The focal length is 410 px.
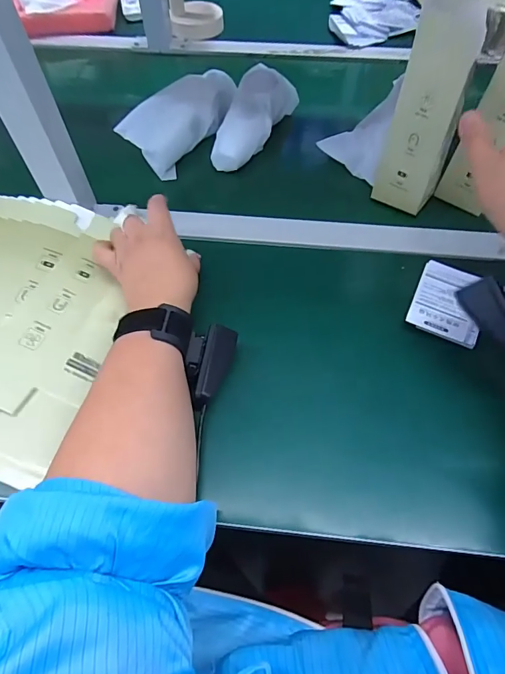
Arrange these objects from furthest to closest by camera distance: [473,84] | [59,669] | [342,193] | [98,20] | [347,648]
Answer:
1. [98,20]
2. [342,193]
3. [473,84]
4. [347,648]
5. [59,669]

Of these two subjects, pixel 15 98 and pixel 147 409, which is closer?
pixel 147 409

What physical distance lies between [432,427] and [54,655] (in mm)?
318

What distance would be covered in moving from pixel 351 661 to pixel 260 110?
1.924 ft

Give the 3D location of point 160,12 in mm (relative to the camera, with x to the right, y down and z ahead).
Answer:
(-153, -540, 679)

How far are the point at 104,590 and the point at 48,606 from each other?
0.027 meters

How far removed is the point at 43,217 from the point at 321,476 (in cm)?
38.6

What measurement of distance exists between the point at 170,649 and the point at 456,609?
17.6 centimetres

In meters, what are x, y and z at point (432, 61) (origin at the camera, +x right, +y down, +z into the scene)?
(0.166, -0.255, 0.377)

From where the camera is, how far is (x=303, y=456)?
36.2 centimetres

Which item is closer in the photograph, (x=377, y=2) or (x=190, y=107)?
(x=190, y=107)

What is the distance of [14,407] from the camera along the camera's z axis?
0.340 m

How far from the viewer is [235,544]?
916mm

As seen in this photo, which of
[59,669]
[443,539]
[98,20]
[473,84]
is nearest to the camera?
[59,669]

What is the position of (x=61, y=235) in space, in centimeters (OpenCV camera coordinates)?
(-20.2, -10.7, 43.1)

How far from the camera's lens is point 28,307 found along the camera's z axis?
0.383m

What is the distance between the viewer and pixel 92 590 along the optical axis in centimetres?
21.3

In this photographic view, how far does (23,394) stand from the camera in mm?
346

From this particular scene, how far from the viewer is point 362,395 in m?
0.393

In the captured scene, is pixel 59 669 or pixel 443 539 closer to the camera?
pixel 59 669

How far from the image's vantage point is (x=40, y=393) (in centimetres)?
35.0

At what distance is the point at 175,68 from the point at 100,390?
2.676 feet

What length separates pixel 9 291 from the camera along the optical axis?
1.263 feet
